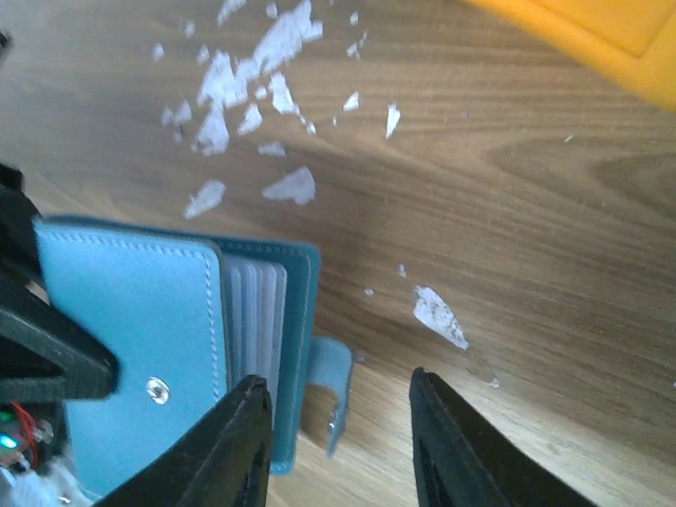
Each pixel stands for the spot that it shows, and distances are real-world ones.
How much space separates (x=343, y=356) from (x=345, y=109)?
114mm

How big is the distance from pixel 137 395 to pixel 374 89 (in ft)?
0.51

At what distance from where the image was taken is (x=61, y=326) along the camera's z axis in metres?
0.13

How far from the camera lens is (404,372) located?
16.9 centimetres

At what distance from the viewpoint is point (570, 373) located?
0.452 feet

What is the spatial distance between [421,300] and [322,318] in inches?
1.95

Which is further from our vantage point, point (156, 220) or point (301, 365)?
point (156, 220)

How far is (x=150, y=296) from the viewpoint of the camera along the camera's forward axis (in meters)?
0.12

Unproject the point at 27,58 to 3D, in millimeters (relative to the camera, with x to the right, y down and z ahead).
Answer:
(-309, -195, 405)

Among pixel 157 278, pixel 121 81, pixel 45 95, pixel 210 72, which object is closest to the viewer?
pixel 157 278

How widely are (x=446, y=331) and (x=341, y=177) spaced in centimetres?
8.4

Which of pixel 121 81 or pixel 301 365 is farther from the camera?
pixel 121 81

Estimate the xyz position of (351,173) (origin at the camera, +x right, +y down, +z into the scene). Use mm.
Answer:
(5, -38, 191)

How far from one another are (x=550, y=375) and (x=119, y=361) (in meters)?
0.14

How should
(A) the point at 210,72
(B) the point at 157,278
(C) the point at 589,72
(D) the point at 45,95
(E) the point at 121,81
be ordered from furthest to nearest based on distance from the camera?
1. (D) the point at 45,95
2. (E) the point at 121,81
3. (A) the point at 210,72
4. (C) the point at 589,72
5. (B) the point at 157,278

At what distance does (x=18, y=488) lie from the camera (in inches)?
13.06

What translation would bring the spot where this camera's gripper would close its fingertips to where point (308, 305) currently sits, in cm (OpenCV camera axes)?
(-1.1, -1.6, 4.5)

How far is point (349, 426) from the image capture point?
0.18m

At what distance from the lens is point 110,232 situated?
0.12 meters

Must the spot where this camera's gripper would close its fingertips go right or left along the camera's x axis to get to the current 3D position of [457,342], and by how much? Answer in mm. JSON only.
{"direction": "right", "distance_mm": 45}

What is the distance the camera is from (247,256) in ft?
0.45

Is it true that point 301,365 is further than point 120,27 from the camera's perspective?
No

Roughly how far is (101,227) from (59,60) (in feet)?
1.14

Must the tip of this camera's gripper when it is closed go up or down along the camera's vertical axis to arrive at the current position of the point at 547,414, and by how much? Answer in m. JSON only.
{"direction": "down", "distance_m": 0.022}

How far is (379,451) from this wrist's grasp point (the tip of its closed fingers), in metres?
0.09

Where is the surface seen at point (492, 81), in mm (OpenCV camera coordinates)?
(60, -68, 160)

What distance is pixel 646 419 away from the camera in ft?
0.41
